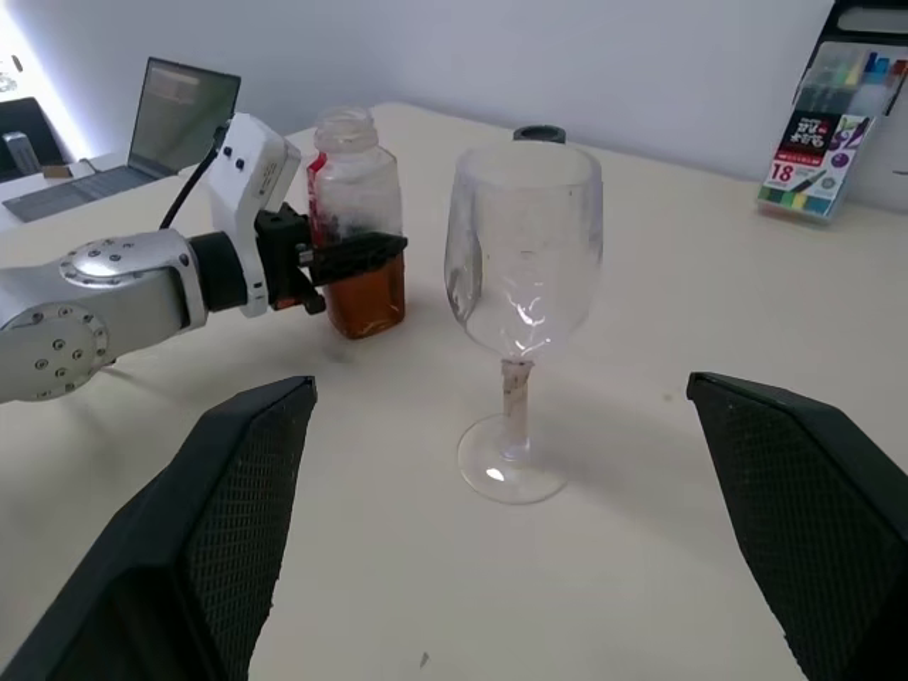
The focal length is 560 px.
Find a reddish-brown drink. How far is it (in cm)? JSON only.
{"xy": [372, 297], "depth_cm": 40.4}
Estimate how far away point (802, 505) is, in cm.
7.1
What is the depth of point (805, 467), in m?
0.07
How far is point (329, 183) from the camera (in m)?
0.34
